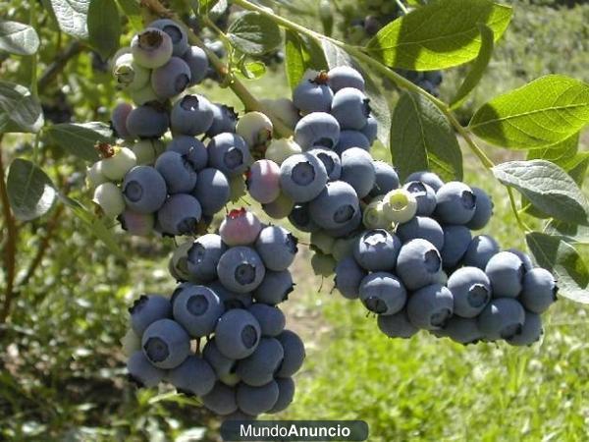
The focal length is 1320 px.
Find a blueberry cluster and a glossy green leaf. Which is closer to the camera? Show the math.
Blueberry cluster: at (443, 268), depth ≈ 42.4 cm
Glossy green leaf: at (28, 190), depth ≈ 49.8 cm
Compare the depths: 42.4 < 49.8
Answer: blueberry cluster
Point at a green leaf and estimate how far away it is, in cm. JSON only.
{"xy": [370, 90], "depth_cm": 51.7}
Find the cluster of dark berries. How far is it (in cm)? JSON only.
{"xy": [225, 320], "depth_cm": 39.8}
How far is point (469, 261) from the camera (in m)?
0.42
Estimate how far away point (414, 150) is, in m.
0.49
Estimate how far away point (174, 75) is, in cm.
45.0
